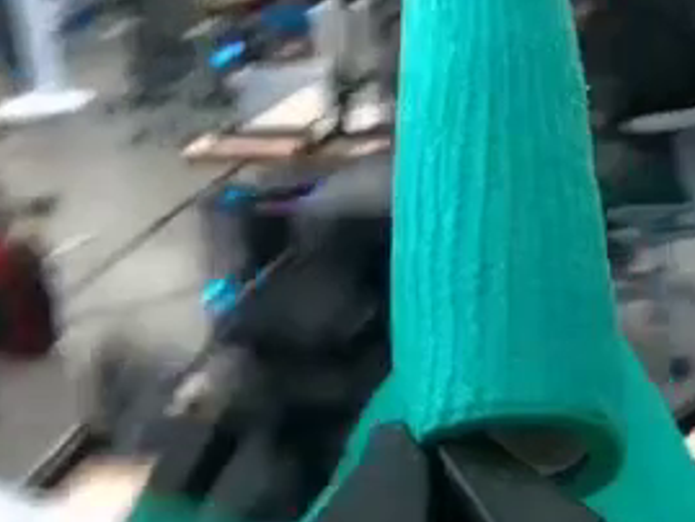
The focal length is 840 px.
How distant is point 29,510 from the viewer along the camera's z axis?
1.767ft

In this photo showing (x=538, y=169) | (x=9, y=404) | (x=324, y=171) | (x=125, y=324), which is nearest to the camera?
(x=538, y=169)

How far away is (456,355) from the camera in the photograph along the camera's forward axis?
0.337 ft

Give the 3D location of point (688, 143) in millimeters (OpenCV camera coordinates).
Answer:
(948, -324, 2354)

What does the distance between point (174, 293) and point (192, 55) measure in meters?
2.35

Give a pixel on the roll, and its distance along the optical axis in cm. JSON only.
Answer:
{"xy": [494, 182], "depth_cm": 11.6}

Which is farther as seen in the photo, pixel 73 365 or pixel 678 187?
pixel 73 365

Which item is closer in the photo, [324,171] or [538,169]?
[538,169]

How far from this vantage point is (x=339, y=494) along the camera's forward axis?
0.267ft

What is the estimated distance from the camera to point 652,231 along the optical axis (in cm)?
249.3

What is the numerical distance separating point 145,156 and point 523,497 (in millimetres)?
5254

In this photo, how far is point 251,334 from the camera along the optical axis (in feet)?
1.10

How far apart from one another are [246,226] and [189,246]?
126.2 centimetres

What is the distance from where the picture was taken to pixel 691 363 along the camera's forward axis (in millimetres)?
2478

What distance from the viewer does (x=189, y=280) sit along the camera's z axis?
11.295 ft

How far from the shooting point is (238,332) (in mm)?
338

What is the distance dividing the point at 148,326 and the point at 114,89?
9.066 feet

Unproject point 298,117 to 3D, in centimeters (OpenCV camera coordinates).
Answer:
(-14.1, -40.5, 242.2)
